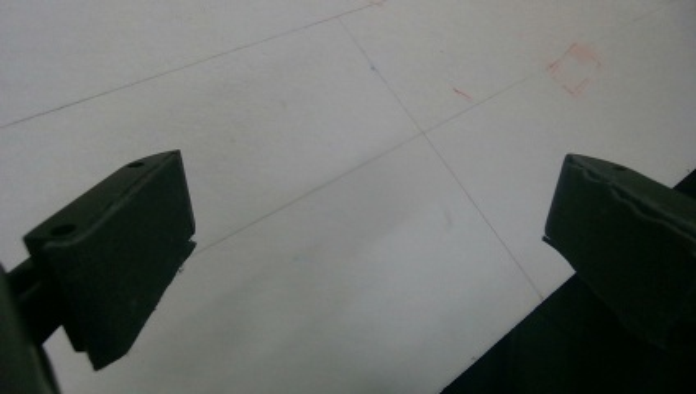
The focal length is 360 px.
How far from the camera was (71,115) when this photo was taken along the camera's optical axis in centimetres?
16.5

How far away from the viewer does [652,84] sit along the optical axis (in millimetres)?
258

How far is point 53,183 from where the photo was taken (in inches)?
6.01

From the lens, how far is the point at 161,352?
0.139 m

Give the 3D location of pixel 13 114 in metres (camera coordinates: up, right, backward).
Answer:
(0.038, -0.151, -0.160)

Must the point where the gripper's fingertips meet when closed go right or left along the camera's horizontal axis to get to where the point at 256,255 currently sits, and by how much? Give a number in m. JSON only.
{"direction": "left", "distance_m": 0.046}

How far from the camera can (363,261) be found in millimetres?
169

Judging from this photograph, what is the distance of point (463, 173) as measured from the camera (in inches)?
7.81

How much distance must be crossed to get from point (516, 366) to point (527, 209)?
3.26 inches

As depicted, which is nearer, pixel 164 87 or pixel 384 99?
pixel 164 87

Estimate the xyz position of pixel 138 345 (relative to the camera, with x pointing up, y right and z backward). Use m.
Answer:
(-0.058, -0.082, -0.139)

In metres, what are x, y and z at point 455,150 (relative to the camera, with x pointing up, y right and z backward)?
(0.027, 0.061, -0.203)

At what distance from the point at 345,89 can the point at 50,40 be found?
0.493ft

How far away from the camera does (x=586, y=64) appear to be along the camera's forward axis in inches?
9.90

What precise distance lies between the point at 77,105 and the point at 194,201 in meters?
0.073

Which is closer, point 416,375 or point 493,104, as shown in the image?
point 416,375

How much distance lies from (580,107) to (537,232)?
4.02 inches

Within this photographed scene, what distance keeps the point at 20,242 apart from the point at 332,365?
136 mm

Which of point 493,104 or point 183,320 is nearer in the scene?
point 183,320

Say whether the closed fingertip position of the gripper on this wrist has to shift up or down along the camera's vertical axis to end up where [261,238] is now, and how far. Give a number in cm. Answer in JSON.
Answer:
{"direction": "down", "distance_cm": 2.4}

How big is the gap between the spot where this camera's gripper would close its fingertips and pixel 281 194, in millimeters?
75

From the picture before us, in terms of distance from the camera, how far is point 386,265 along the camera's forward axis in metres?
0.170

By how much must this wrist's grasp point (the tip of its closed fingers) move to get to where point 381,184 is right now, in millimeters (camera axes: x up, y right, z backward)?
(2, 13, -78)

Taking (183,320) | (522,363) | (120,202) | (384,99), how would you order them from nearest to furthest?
1. (120,202)
2. (183,320)
3. (522,363)
4. (384,99)

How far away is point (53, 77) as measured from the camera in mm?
170

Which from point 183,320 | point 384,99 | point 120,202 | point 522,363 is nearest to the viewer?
point 120,202

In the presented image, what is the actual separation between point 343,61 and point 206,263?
13.5cm
